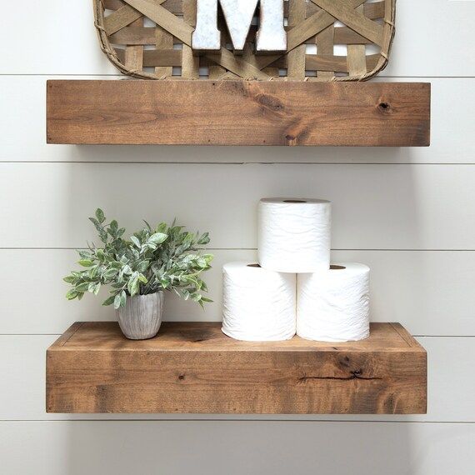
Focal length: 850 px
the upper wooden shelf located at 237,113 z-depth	1.24 metres.
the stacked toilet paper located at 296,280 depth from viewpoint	1.31 metres.
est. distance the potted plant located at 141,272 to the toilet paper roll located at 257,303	0.18 metres.
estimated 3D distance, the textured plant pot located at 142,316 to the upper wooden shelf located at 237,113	0.33 metres.
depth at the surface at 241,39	1.31 metres.
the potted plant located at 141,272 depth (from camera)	1.26 metres.
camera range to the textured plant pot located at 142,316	1.28 metres.
